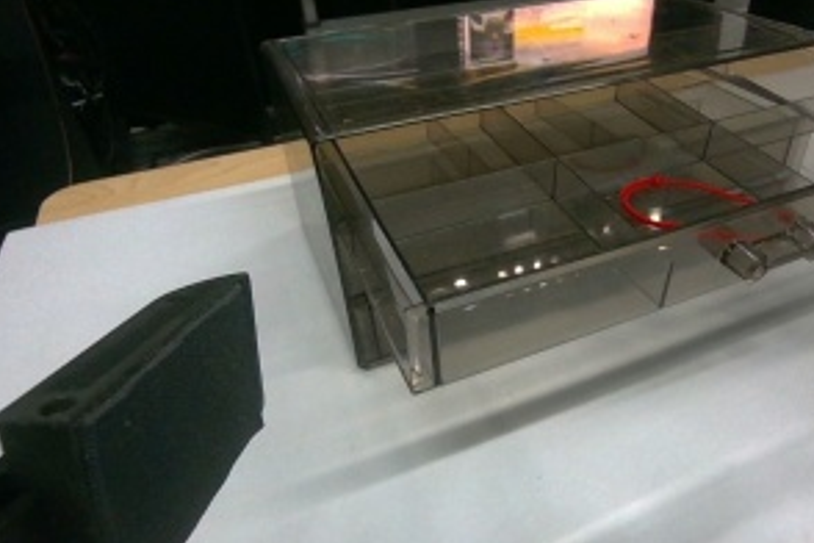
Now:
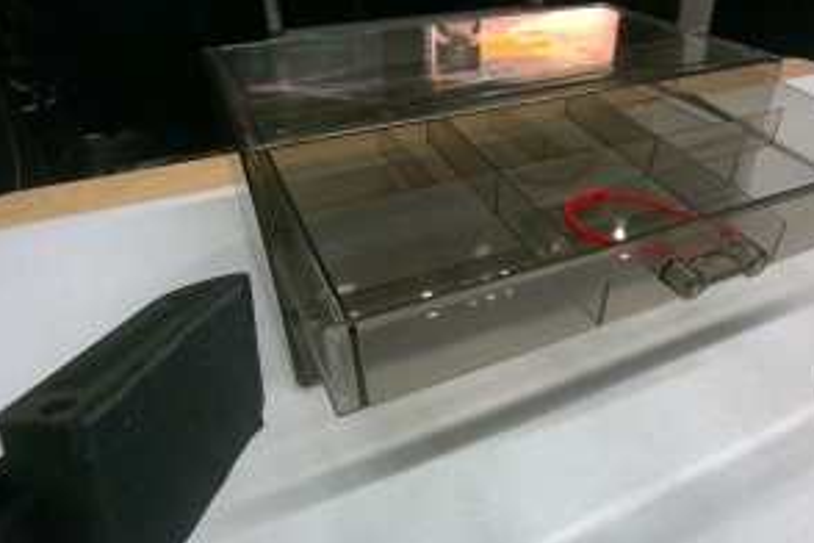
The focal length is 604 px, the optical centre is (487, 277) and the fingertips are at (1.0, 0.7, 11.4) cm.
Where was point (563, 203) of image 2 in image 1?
[618, 189]
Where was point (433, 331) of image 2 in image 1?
[502, 312]
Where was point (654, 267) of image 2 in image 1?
[716, 251]
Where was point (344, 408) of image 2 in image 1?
[420, 386]
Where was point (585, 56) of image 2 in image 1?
[635, 42]
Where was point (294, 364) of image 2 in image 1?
[356, 347]
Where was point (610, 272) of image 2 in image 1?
[672, 256]
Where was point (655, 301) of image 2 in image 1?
[716, 284]
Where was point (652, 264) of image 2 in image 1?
[713, 248]
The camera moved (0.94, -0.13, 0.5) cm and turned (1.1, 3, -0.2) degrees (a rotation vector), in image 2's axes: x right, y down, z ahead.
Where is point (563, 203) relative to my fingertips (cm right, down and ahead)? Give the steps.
In image 1: (618, 189)
Lens distortion: small
With the camera's turn undone = (618, 189) rotated by (-1.1, -3, 0.2) degrees = (585, 202)
Parallax in x = 585 - 563 = 22 px
Pixels from centre = 585 - 487 = 98 px
Depth = (focal length * move right - pixels from centre * move ahead) / parallax = (604 * 0.94 - 98 * 0.5) / 22 = (567.76 - 49) / 22 = 518.76 / 22 = 23.6 cm
Right of the camera = (x - centre x) * depth / focal length = (563 - 487) * 23.6 / 604 = 3.0 cm
Down from the camera = (y - centre y) * depth / focal length = (203 - 277) * 23.6 / 604 = -2.9 cm
From the fingertips = (right, down, depth) - fingertips = (3.0, -2.9, 23.6) - (1.0, 0.7, 11.4) = (2.0, -3.6, 12.2) cm
If I closed now, would that point be between the fingertips? no
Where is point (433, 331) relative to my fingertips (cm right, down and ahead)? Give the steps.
In image 1: (502, 312)
Lens distortion: small
With the camera's turn undone = (502, 312) rotated by (-1.1, -3, 0.2) degrees = (470, 324)
Parallax in x = 470 - 433 = 37 px
Pixels from centre = 470 - 487 = -17 px
Depth = (focal length * move right - pixels from centre * move ahead) / parallax = (604 * 0.94 - (-17) * 0.5) / 37 = (567.76 - (-8.5)) / 37 = 576.26 / 37 = 15.6 cm
Right of the camera = (x - centre x) * depth / focal length = (433 - 487) * 15.6 / 604 = -1.4 cm
Down from the camera = (y - centre y) * depth / focal length = (331 - 277) * 15.6 / 604 = 1.4 cm
From the fingertips = (right, down, depth) - fingertips = (-1.4, 1.4, 15.6) - (1.0, 0.7, 11.4) = (-2.4, 0.7, 4.2) cm
If I closed now, would that point be between the fingertips? no
